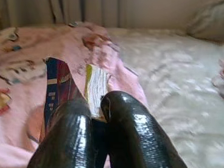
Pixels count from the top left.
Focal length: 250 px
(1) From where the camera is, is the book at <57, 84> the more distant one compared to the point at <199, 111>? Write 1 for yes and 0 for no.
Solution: 0
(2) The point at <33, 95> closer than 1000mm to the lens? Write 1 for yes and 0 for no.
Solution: 1
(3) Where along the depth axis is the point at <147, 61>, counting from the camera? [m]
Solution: 1.038m from the camera.
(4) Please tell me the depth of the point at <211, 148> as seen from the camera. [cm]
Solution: It's about 63.5cm away.
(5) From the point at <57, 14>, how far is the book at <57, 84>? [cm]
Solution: They're about 132.0cm apart.
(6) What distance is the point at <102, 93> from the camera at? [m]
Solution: 0.112m or so.
